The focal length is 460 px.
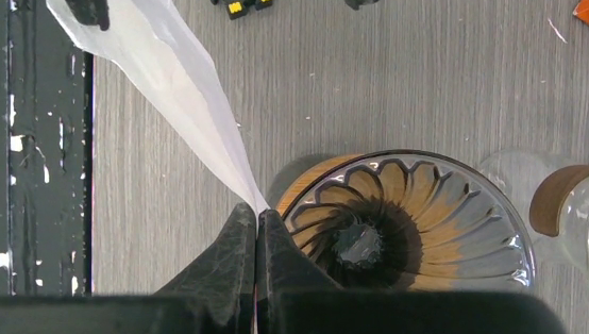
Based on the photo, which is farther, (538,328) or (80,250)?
(80,250)

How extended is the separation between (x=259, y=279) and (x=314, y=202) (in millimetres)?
95

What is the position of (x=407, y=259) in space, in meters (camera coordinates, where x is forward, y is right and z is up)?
(0.239, 0.057, -0.047)

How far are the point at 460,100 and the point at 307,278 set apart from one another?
1.087ft

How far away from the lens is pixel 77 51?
35.3 centimetres

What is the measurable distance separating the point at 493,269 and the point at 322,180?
8.4 cm

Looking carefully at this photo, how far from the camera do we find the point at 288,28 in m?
0.366

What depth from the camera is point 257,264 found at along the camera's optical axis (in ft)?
0.334

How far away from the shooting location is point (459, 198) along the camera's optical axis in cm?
19.2

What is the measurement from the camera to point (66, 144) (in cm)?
35.8

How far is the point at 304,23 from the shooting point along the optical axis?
1.204 feet

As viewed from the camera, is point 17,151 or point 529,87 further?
point 529,87

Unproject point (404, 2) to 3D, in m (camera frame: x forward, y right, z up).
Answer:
(0.373, 0.088, 0.132)

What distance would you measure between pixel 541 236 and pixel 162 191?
274 mm

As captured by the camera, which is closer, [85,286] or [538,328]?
[538,328]

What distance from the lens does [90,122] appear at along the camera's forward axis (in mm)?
362

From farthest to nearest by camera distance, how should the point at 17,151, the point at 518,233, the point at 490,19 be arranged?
the point at 490,19 → the point at 17,151 → the point at 518,233

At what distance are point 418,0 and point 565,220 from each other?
0.200m

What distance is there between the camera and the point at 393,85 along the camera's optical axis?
37.7 centimetres

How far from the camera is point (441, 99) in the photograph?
381 millimetres

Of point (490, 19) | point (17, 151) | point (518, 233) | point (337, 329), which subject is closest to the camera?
point (337, 329)

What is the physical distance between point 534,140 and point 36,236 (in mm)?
415

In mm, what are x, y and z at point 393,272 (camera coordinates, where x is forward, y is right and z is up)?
(243, 51, -55)
